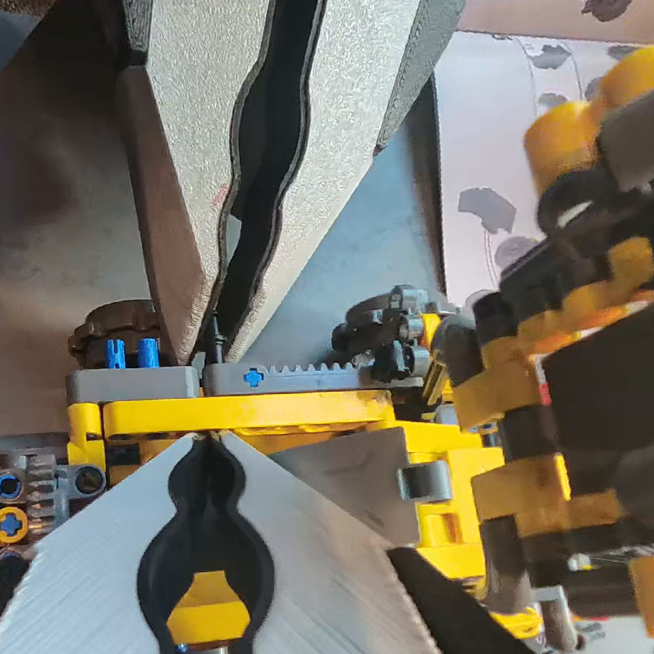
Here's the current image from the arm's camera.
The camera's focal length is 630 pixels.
Query: How far is pixel [130, 452] from me, looking through this camera in mm?
Result: ~140 mm
Query: Which is farther away in this picture, pixel [371, 573] or pixel [108, 310]?
Result: Pixel [108, 310]
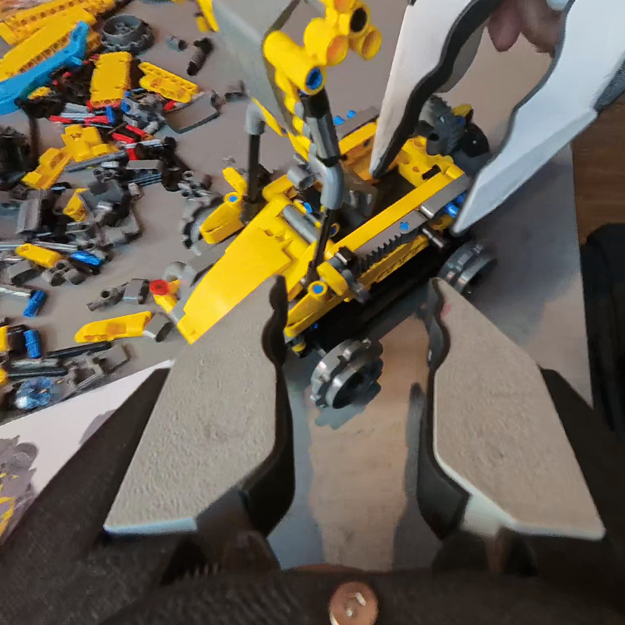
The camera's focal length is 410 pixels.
Query: How far is pixel [142, 281] from me, looking through this camera in mm?
Result: ~241 mm
Query: Which is farther away in this picture, pixel [197, 375] or pixel [355, 303]?
Result: Pixel [355, 303]
